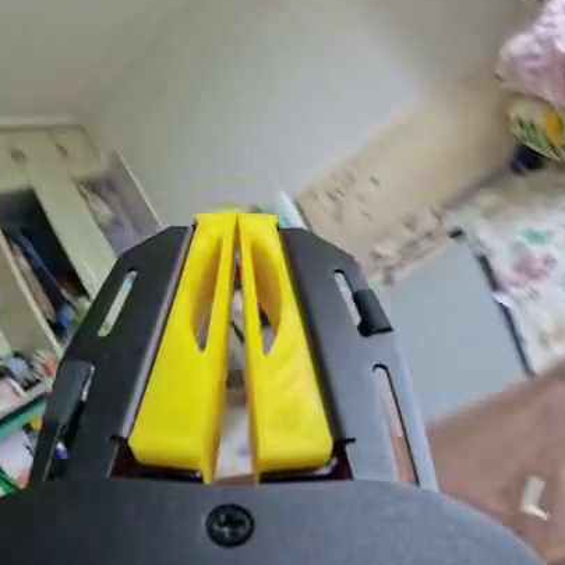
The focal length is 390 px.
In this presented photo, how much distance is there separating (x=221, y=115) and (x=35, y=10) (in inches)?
74.86

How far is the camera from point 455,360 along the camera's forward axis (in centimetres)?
111.1

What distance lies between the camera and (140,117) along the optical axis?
3669 mm

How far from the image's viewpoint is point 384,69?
2.751 meters

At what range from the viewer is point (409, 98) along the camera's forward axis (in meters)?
2.762

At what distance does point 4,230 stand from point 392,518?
13.025 ft

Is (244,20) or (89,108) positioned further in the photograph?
(89,108)

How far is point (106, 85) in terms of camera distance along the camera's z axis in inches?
142.48

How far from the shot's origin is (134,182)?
3.939 m

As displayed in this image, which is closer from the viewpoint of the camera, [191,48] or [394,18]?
[394,18]

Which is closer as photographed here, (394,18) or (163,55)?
(394,18)

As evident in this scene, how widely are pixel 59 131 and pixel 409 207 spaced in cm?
374.4

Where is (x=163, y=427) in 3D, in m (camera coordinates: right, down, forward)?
(-0.020, 0.026, 0.065)

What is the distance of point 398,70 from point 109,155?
3.157m

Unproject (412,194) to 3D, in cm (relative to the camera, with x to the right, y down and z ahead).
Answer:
(104.7, -67.0, 299.7)

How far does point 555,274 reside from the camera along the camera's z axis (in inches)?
45.31

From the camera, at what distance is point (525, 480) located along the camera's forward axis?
56.6 centimetres

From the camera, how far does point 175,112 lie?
3.516 m

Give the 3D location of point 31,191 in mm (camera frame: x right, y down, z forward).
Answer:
(-2440, -835, 3225)

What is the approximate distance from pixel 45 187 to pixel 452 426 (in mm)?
3911

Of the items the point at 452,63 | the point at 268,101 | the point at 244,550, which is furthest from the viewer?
the point at 268,101

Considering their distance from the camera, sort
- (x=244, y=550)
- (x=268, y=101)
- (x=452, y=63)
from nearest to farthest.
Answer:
(x=244, y=550) < (x=452, y=63) < (x=268, y=101)

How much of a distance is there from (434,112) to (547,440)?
106.24 inches
